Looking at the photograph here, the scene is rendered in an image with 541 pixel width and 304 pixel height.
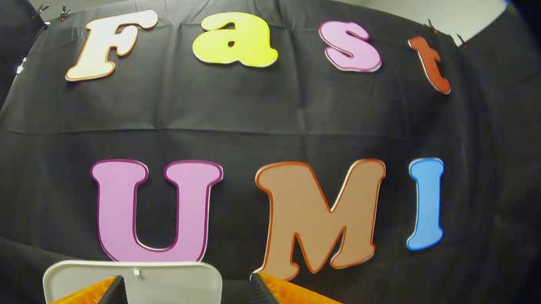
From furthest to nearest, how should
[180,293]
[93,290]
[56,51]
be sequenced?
[56,51] → [180,293] → [93,290]

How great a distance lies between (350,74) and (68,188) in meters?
0.785

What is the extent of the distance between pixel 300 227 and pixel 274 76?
398 millimetres

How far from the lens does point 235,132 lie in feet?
1.695

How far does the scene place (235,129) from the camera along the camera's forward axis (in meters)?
0.519

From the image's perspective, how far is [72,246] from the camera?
38.6 cm

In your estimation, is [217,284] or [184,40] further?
[184,40]

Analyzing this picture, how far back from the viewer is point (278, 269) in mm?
466

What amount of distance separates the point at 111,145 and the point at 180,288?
413 millimetres

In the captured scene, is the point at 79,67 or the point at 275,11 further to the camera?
the point at 275,11

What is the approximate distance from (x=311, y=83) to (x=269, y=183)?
307 millimetres

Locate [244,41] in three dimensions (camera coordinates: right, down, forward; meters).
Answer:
(-0.050, -0.340, 0.613)

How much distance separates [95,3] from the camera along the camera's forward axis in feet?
4.264

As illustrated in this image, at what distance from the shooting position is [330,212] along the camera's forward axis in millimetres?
502

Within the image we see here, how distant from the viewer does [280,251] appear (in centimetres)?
47.0

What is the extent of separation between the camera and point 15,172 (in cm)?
38.1

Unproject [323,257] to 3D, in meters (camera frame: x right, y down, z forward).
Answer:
(0.133, 0.253, 0.491)

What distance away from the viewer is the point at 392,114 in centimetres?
59.7

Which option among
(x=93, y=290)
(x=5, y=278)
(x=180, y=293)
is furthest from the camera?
(x=5, y=278)

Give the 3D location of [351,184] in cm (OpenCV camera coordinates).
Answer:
(18.3, 7.7, 52.4)

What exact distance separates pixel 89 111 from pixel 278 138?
46.4 centimetres

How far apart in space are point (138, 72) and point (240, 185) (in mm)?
414

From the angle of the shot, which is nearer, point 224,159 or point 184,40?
point 224,159
